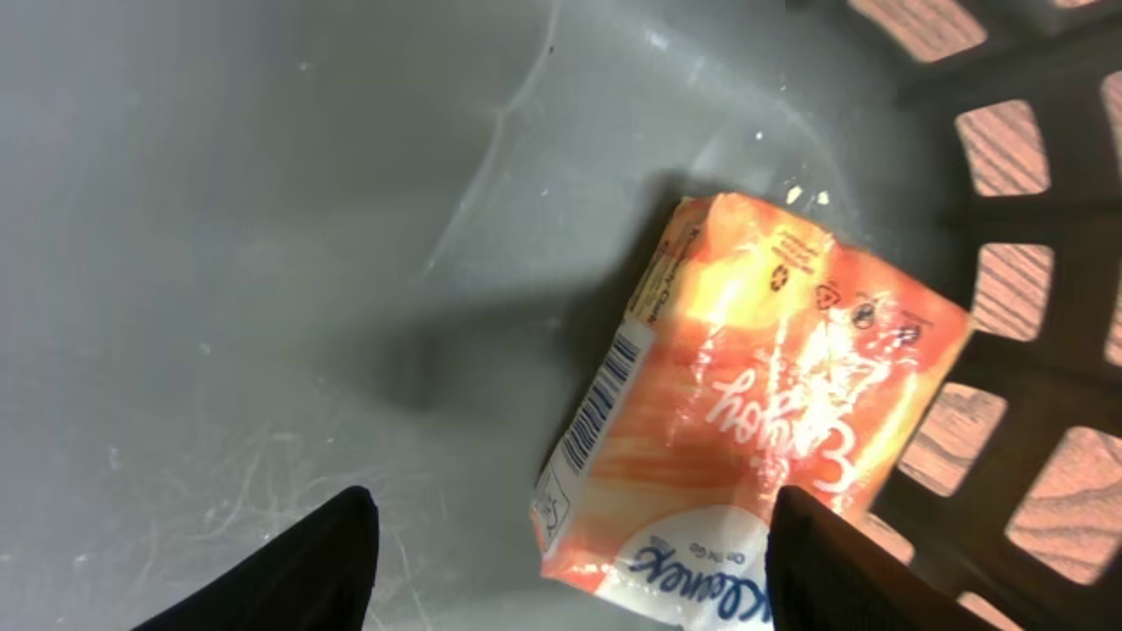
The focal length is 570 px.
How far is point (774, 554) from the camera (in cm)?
9.2
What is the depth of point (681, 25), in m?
0.106
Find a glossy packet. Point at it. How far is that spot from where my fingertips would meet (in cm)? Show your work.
Where the fingertips would meet: pixel (558, 519), depth ≈ 9.5 cm
Glossy packet: pixel (784, 349), depth ≈ 9.3 cm
Forward = object depth − fingertip depth = 9.3 − 9.5 = -0.2 cm
Right of the fingertips ≈ 3.7 cm
Down from the fingertips ≈ -2.8 cm
Distance = √(forward² + right² + down²) = √((-0.2)² + 3.7² + (-2.8)²) = 4.6 cm
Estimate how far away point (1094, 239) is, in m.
0.089
